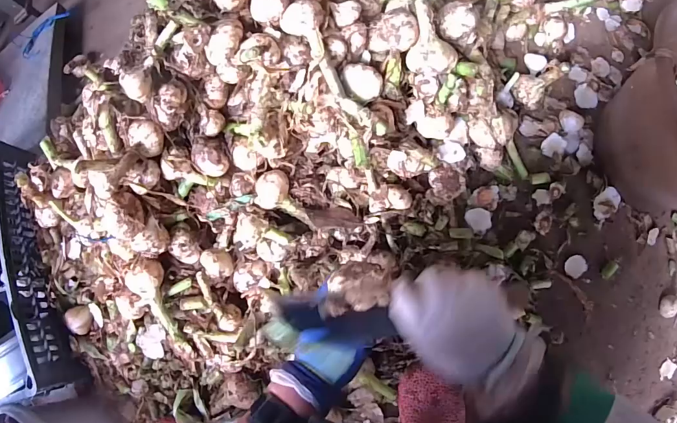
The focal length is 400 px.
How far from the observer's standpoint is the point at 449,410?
0.498 m

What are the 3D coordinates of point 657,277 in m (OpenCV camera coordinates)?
(0.531, 0.120, 0.506)

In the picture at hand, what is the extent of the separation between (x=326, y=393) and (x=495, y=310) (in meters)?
0.163

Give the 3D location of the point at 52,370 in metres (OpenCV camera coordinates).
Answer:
(-0.444, 0.248, 0.462)

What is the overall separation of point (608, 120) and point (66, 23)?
1.175m

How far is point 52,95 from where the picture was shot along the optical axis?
2.246ft

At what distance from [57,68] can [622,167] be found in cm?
111.7

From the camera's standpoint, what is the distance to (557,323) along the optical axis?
0.533m

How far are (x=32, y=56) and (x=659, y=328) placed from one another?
1.368 meters

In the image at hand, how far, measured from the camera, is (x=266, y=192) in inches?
21.00

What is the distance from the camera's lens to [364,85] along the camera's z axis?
47.3cm

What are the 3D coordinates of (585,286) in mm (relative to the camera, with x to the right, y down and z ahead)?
(383, 123, 530)

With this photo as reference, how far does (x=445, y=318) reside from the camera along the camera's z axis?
0.988ft

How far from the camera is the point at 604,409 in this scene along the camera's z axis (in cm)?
26.1

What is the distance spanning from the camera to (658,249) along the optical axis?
51.1 centimetres

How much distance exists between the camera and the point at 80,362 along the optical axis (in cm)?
53.1
